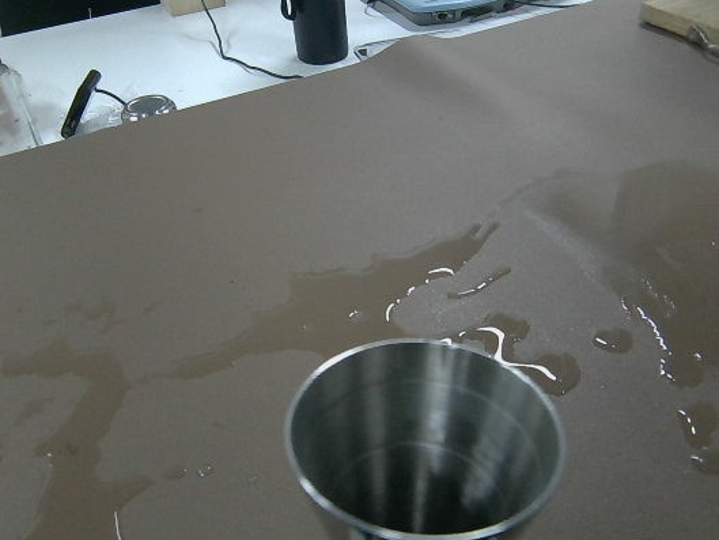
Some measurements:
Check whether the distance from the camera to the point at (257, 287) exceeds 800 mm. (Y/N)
N
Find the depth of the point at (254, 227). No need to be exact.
Roughly 384 mm
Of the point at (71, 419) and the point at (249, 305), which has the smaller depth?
The point at (71, 419)
